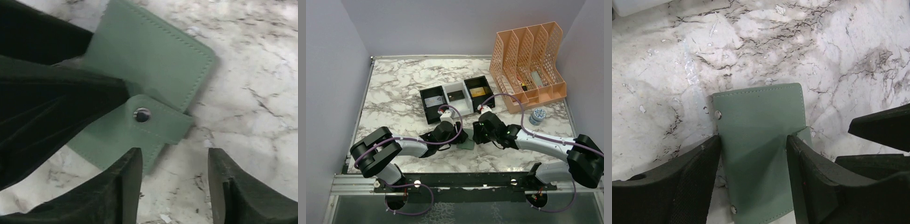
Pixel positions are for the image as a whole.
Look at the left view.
1. How far does the camera sit from the card holder near (152, 58)?
1: 4 cm
2: 6 cm
3: 18 cm
4: 10 cm
3: 18 cm
2. Tell me the distance between the camera and the surface at (179, 152).
1: 9 cm
2: 20 cm
3: 29 cm
4: 13 cm
2: 20 cm
3. What's the distance to the surface at (287, 147) from the camera position?
1: 17 cm
2: 9 cm
1: 17 cm
